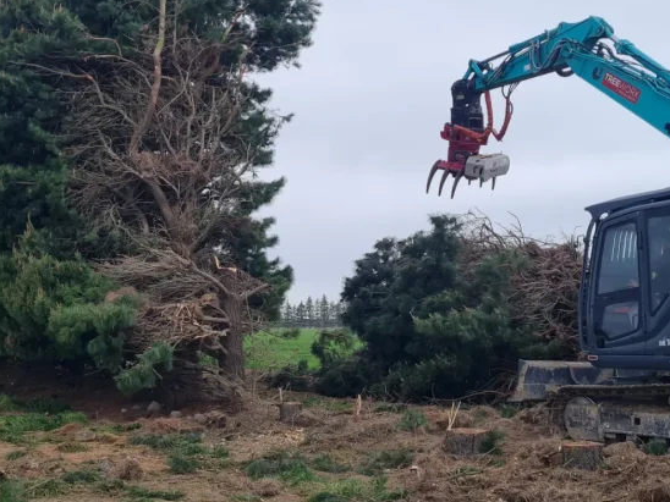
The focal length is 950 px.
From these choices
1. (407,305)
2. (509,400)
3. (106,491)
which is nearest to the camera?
(106,491)

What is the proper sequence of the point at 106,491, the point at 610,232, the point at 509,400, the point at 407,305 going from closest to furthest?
1. the point at 106,491
2. the point at 610,232
3. the point at 509,400
4. the point at 407,305

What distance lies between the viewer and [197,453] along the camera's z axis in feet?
38.1

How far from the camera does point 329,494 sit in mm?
8553

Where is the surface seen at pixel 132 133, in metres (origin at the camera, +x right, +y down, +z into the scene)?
(-3.95, -2.29, 18.26)

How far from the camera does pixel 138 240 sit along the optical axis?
55.8 ft

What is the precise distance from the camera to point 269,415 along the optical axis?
14.7 meters

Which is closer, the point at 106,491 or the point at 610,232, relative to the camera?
the point at 106,491

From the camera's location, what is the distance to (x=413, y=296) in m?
17.3

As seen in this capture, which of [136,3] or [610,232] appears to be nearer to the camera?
[610,232]

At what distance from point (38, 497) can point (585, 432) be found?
6.46 meters

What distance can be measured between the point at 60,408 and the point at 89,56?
260 inches

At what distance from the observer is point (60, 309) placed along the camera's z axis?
14.9 metres

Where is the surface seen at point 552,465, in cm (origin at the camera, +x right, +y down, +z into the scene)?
(208, 206, 928)

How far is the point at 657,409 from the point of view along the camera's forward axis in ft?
35.4

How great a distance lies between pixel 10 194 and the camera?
1687 cm

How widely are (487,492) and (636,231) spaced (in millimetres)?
3910

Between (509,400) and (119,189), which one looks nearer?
(509,400)

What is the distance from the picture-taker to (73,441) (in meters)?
12.8

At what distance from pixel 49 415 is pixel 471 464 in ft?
28.9

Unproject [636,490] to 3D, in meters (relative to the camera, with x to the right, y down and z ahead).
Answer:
(2.51, 1.99, 8.10)

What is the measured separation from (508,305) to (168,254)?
5.85 meters

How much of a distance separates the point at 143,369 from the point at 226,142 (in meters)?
6.34
